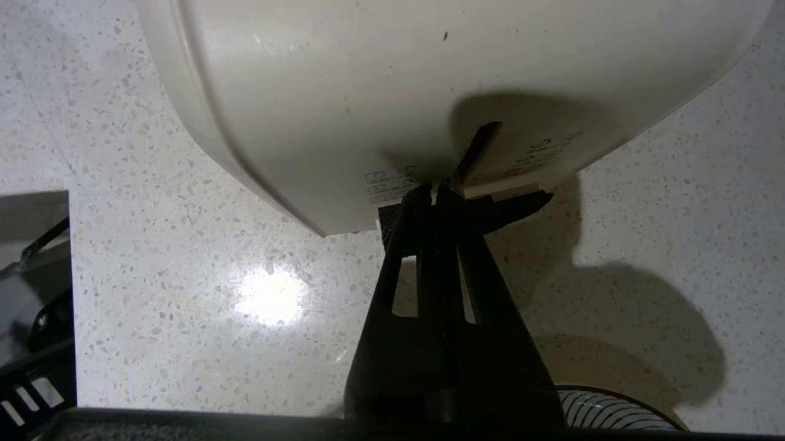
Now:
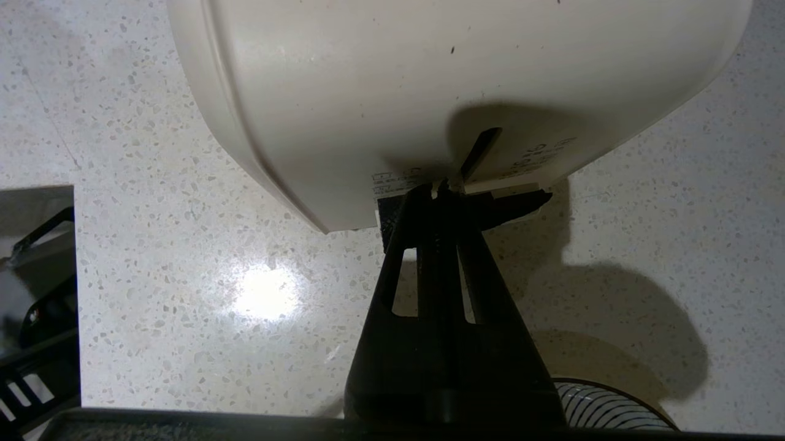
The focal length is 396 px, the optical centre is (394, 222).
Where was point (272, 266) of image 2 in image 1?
[270, 270]
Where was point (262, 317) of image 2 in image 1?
[260, 323]
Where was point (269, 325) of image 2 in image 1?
[267, 331]
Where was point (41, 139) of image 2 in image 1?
[35, 144]
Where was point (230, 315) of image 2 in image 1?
[228, 321]
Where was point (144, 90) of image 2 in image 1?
[139, 93]
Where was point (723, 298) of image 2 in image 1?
[740, 300]
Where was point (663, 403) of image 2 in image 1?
[678, 410]
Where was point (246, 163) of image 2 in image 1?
[226, 164]
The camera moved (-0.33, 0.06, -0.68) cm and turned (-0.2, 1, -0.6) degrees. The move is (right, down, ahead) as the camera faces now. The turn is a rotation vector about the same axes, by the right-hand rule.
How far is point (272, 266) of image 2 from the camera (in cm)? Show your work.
Match in image 1: (270, 270)
Lens distortion: small
Corrected for the turn = (270, 270) rotated by (0.2, -1, 0.6) degrees = (262, 268)
Disparity in x = 262 - 272 = -10 px
Pixels from centre = 262 - 394 = -132 px
Depth = (focal length × move right - pixels from centre × move ahead) / disparity = (396 × (-0.33) - (-132) × (-0.68)) / (-10) = (-130.68 - 89.76) / (-10) = -220.44 / (-10) = 22.0 cm
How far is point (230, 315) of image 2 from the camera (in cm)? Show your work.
Match in image 1: (228, 321)
Lens distortion: small
Corrected for the turn = (228, 321) rotated by (0.2, -1, 0.6) degrees = (219, 318)
Disparity in x = 219 - 230 = -11 px
Pixels from centre = 219 - 394 = -175 px
Depth = (focal length × move right - pixels from centre × move ahead) / disparity = (396 × (-0.33) - (-175) × (-0.68)) / (-11) = (-130.68 - 119) / (-11) = -249.68 / (-11) = 22.7 cm
